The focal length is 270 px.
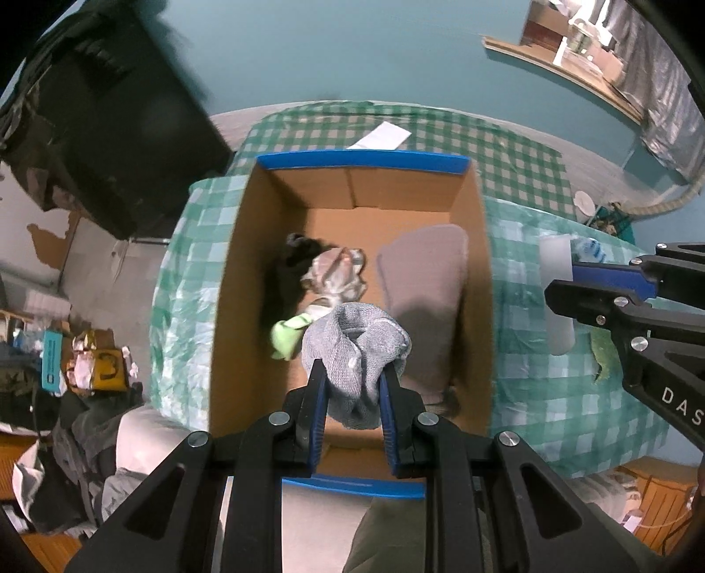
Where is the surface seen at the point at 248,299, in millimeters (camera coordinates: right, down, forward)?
(-106, 2, 267)

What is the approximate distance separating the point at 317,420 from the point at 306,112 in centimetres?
98.7

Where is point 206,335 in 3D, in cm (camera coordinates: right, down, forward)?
(-19.2, 5.1, 32.3)

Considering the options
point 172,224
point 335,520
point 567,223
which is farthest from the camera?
point 172,224

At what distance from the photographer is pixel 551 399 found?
259 mm

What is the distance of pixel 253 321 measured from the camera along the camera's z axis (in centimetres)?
27.9

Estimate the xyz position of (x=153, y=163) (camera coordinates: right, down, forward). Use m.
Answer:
(-0.661, -0.449, 0.642)

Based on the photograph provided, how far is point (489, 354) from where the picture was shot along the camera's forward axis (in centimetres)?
18.4

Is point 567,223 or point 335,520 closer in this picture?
point 567,223

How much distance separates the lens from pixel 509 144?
2.313ft

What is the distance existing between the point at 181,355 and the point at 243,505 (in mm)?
348

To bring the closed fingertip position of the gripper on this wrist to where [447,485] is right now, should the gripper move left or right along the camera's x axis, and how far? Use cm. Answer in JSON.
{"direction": "right", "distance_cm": 2.3}

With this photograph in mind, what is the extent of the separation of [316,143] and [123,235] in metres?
0.86

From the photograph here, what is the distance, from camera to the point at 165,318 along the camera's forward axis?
32.8 centimetres

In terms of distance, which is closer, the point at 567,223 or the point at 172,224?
the point at 567,223

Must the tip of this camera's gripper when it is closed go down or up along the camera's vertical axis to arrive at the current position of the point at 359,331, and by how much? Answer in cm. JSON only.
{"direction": "up", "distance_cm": 2.0}

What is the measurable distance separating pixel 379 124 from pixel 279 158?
0.70 m

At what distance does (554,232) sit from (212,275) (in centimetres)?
49.9

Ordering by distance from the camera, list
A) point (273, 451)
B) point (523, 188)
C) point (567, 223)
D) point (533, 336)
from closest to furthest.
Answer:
point (273, 451)
point (533, 336)
point (567, 223)
point (523, 188)

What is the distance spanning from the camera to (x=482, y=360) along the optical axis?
19.6 centimetres

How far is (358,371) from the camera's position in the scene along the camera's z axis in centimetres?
10.3

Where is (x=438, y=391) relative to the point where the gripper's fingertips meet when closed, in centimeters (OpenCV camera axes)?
(7.6, 4.7, 8.6)

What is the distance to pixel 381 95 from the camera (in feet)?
2.35

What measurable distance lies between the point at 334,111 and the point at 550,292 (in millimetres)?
920

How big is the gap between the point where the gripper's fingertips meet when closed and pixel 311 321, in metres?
0.15

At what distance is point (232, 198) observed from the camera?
368 millimetres

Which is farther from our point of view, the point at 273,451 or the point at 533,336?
the point at 533,336
